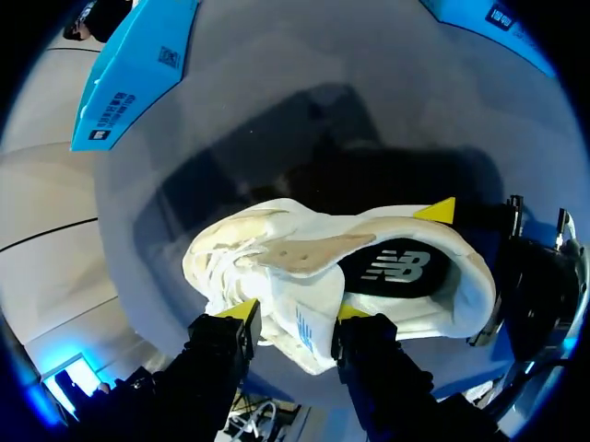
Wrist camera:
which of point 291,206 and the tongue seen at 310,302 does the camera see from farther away point 291,206
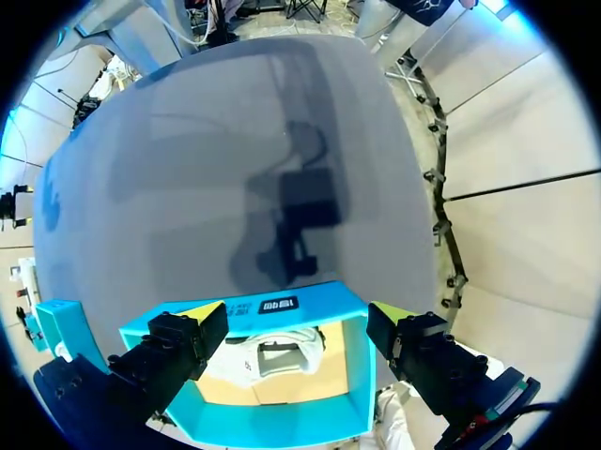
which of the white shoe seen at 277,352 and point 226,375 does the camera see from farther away the white shoe seen at 277,352
